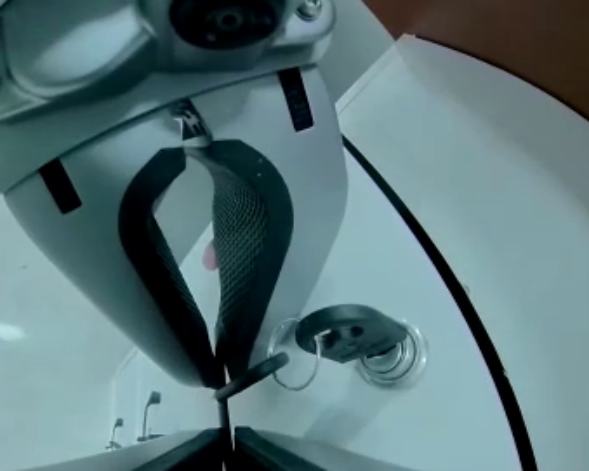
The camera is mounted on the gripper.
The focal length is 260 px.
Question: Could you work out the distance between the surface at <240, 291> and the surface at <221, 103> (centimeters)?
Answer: About 7.3 cm.

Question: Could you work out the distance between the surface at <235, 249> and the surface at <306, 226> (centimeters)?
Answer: About 3.2 cm.

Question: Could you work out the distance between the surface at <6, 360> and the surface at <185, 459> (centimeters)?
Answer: About 65.0 cm.

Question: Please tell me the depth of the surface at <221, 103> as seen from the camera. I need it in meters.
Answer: 0.078 m.

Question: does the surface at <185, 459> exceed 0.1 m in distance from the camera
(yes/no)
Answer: No

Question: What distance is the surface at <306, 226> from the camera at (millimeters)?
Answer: It's roughly 111 mm from the lens.

